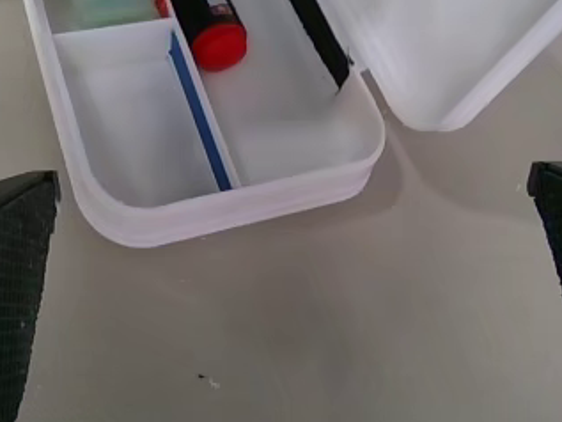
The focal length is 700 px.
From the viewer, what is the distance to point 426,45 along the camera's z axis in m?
0.20

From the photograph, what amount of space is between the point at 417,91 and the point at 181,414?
113mm

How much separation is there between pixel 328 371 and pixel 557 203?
3.51 inches

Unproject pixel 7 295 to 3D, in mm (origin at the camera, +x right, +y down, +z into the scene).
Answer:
(-32, 10, 81)

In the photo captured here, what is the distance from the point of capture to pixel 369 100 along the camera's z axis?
0.690 ft

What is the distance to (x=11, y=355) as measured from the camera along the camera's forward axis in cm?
8.2

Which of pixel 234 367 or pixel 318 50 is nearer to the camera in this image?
pixel 234 367

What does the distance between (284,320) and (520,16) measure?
0.315ft

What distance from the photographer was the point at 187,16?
0.681 feet

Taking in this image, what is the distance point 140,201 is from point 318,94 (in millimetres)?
68

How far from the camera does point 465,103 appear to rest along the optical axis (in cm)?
19.3

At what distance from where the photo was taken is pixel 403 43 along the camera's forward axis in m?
0.21

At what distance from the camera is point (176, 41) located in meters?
0.20

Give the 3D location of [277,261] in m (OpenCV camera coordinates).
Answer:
(-0.001, 0.013, 0.190)

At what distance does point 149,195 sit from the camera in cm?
18.7

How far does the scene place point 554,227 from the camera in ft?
0.33

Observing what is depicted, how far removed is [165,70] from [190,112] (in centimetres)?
1.7

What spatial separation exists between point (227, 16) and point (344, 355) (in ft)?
0.34

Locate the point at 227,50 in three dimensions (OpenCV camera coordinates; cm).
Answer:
(-1.6, -4.9, 21.0)
